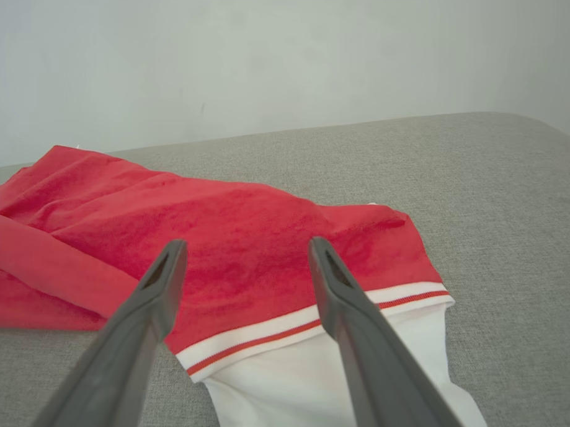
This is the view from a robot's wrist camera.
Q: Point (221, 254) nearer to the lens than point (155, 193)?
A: Yep.
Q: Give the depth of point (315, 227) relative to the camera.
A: 19.3 cm.
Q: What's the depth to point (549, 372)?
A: 15.9 cm.
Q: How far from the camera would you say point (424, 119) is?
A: 44.3 cm.
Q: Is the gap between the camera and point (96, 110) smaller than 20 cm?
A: Nope.
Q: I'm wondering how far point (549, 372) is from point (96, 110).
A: 74.1 cm.
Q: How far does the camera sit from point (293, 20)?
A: 53.7 cm.
